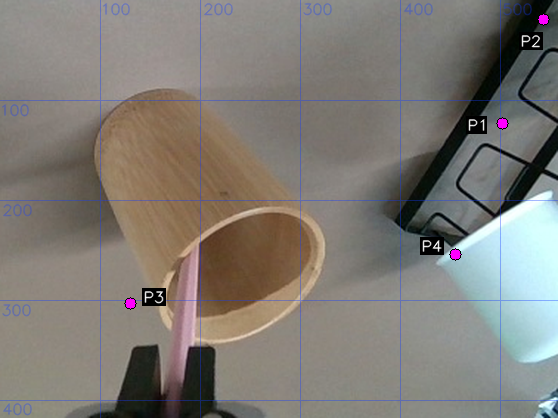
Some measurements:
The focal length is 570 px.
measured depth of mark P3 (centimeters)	41.1
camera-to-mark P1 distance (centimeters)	49.0
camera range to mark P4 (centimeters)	41.0
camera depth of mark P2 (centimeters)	43.9
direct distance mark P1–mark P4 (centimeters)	14.5
